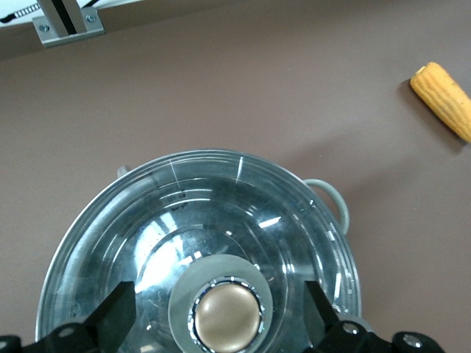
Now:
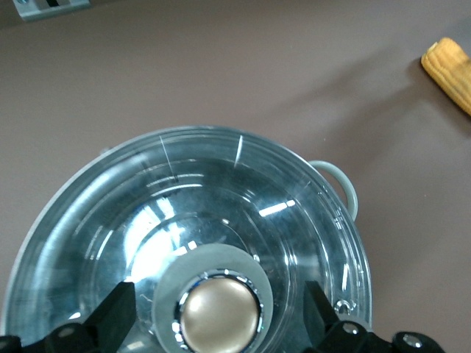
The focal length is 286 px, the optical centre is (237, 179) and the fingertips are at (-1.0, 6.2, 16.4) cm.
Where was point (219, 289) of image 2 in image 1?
[226, 293]
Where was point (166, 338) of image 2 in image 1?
[180, 337]
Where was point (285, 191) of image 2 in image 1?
[283, 207]
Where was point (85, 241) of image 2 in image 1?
[102, 251]
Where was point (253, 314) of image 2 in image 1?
[256, 315]
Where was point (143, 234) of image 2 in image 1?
[152, 244]
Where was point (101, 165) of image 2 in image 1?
[120, 184]
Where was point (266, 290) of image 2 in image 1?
[267, 294]
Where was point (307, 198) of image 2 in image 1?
[303, 213]
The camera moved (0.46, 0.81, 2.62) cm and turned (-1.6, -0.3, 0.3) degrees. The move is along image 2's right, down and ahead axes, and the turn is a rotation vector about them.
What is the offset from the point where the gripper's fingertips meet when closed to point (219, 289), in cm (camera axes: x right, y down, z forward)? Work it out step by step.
In image 1: (226, 293)
Lens distortion: small
With the camera's turn undone = (226, 293) rotated by (1.6, 0.3, -0.3) degrees = (228, 284)
Shift in x = 228 - 219 = 9 px, too small to triangulate
Estimated depth ≈ 14.8 cm
Right of the camera = (x - centre x) × depth / focal length = (219 - 237) × 14.8 / 286 = -0.9 cm
Down from the camera = (y - centre y) × depth / focal length = (289 - 179) × 14.8 / 286 = 5.7 cm
From the fingertips = (right, down, depth) - fingertips = (-0.9, 5.7, 14.8) - (-1.0, 6.2, 16.4) = (0.1, -0.5, -1.6) cm
Would the fingertips close on that exact spot? yes
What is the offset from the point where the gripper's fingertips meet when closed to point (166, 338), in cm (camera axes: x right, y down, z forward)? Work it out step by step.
In image 1: (180, 337)
Lens distortion: small
With the camera's turn undone = (180, 337) rotated by (1.6, 0.3, -0.3) degrees = (183, 327)
Shift in x = 183 - 166 = 17 px
Pixels from centre = 183 - 237 = -54 px
Depth = (focal length × move right - pixels from centre × move ahead) / shift = (286 × 0.46 - (-54) × 2.62) / 17 = (131.56 - (-141.48)) / 17 = 273.04 / 17 = 16.1 cm
Right of the camera = (x - centre x) × depth / focal length = (166 - 237) × 16.1 / 286 = -4.0 cm
Down from the camera = (y - centre y) × depth / focal length = (338 - 179) × 16.1 / 286 = 9.0 cm
From the fingertips = (right, down, depth) - fingertips = (-4.0, 9.0, 16.1) - (-1.0, 6.2, 16.4) = (-3.0, 2.8, -0.3) cm
Would the fingertips close on that exact spot? no
